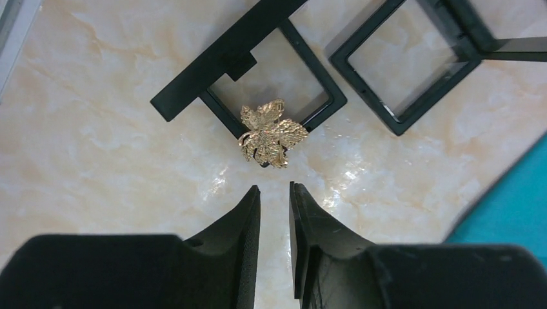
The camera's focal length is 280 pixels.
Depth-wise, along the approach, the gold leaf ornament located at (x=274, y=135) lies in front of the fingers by 4 cm.
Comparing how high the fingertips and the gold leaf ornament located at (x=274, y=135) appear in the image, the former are lower.
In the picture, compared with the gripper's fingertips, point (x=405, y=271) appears lower.
